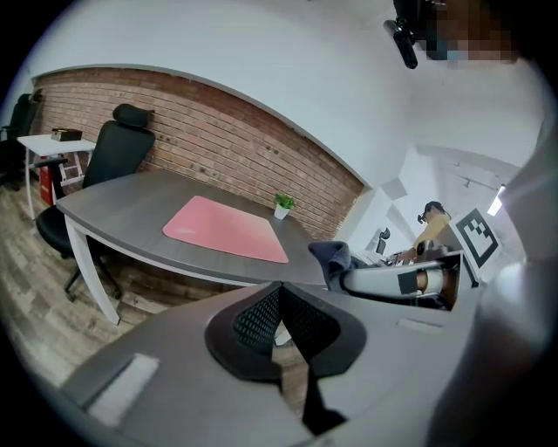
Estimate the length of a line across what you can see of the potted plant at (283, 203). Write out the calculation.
True size ≈ 17.0 cm
Opposite edges: (283, 217), (284, 195)
Size in pixels = sqrt((284 - 283)^2 + (217 - 195)^2) = 22 px
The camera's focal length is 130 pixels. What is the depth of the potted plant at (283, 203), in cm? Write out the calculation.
Depth = focal length * true size / size in pixels = 130 * 17.0 / 22 = 100.5 cm
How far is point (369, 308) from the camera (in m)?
0.06
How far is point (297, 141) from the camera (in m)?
0.97
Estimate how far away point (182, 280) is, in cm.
86.5
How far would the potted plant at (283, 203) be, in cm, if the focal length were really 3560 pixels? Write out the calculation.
Depth = focal length * true size / size in pixels = 3560 * 17.0 / 22 = 2750.9 cm
